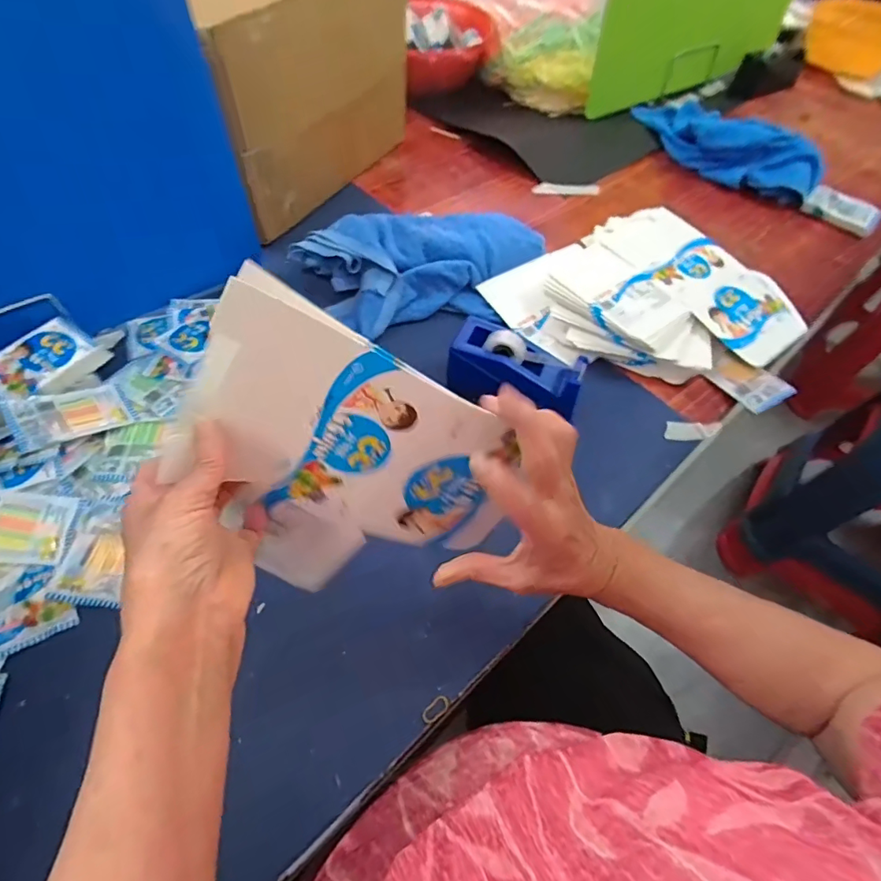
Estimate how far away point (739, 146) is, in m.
0.878
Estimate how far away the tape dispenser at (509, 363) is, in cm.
55.5
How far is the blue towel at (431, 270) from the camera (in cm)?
67.9
